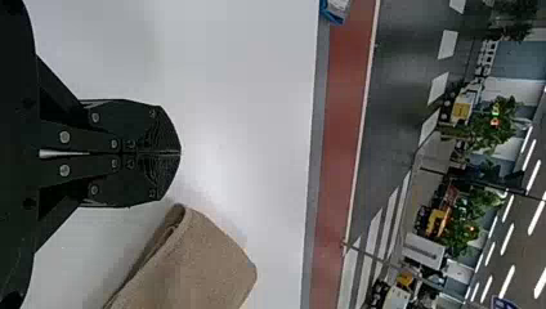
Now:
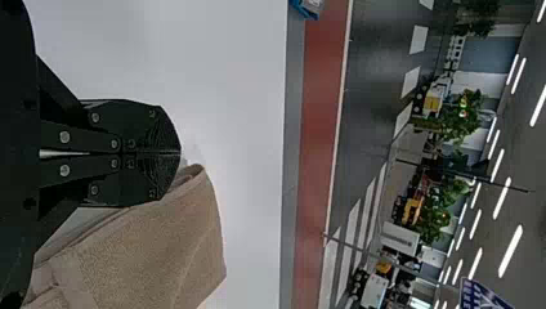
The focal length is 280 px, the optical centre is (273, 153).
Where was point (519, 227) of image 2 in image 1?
out of view
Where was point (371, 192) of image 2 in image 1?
[394, 201]
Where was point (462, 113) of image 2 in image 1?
[494, 122]
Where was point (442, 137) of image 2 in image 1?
[471, 145]
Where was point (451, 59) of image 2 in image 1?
[482, 65]
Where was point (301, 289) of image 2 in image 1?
[319, 297]
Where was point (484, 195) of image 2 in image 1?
[518, 208]
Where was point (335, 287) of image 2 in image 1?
[354, 298]
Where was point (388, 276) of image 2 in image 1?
[410, 289]
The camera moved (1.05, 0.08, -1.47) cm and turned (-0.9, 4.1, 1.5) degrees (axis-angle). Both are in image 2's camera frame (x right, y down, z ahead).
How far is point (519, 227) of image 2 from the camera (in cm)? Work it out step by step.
Same point in image 1: out of view, so can't triangulate
Depth: about 549.9 cm
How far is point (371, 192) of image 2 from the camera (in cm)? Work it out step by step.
Same point in image 1: (394, 201)
Lens distortion: small
With the camera's turn undone = (394, 201) rotated by (0.9, -4.1, -1.5) degrees = (372, 192)
Parallax in x = 372 - 371 = 1 px, too small to triangulate
Depth: about 577.5 cm
